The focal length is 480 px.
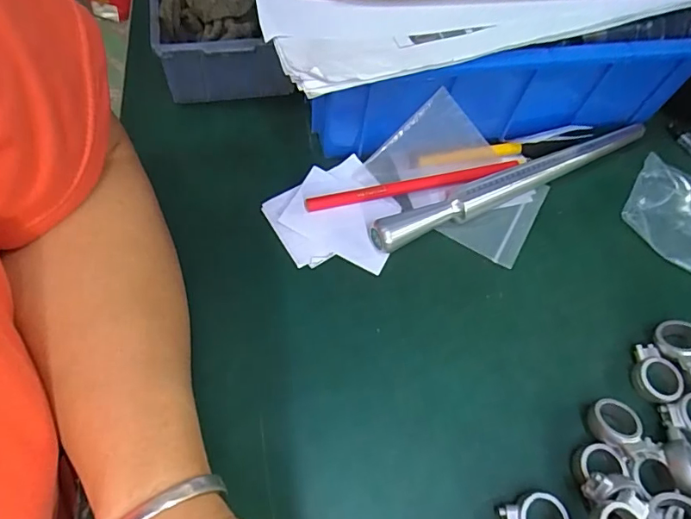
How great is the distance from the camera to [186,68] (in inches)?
12.91

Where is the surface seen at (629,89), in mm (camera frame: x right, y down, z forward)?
(199, -119, 336)

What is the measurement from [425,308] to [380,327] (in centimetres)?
3.2

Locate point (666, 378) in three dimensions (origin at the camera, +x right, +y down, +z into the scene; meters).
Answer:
(0.188, 0.070, 0.282)

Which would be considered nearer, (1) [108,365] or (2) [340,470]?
(1) [108,365]

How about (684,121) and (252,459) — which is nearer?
(252,459)

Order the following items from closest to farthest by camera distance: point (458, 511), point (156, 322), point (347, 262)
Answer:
point (156, 322)
point (458, 511)
point (347, 262)

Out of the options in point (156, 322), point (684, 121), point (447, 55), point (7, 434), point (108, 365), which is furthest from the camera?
point (684, 121)

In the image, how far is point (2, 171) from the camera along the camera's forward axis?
0.166 meters

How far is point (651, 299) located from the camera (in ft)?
1.015

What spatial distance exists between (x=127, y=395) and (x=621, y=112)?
1.235ft

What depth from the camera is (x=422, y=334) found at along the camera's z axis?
29.0 cm

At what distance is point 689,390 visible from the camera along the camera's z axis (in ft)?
0.913

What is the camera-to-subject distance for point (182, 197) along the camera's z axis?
1.051 ft

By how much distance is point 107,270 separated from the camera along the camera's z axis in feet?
0.713

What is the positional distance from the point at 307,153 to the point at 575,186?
0.646 ft

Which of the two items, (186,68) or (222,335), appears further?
(186,68)

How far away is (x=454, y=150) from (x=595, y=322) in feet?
0.487

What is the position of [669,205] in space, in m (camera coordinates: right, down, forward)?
(0.228, -0.038, 0.338)

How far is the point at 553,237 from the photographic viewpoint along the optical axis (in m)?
0.330

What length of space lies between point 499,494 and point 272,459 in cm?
12.0

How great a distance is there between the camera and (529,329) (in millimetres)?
299

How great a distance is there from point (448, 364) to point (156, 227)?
18.1 centimetres
